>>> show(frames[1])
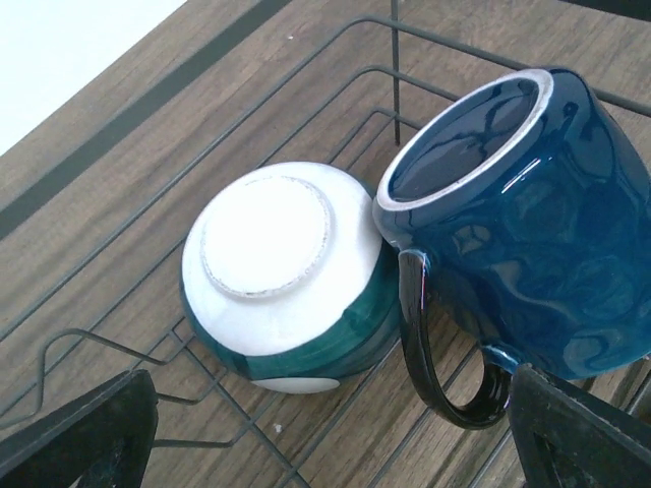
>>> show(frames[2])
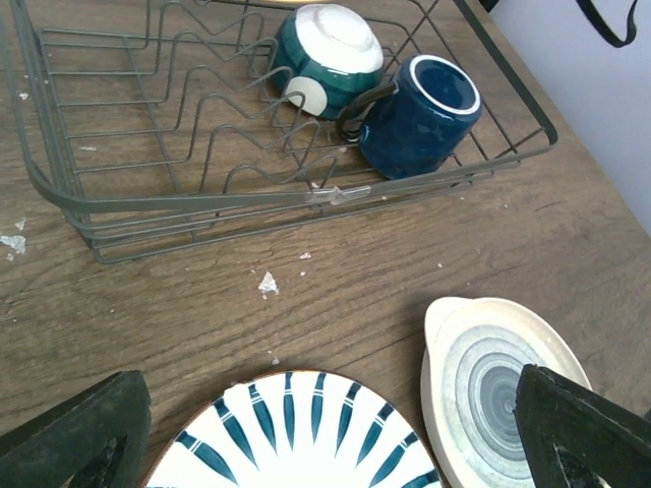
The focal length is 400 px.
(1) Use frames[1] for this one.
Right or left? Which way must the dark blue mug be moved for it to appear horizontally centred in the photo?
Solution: left
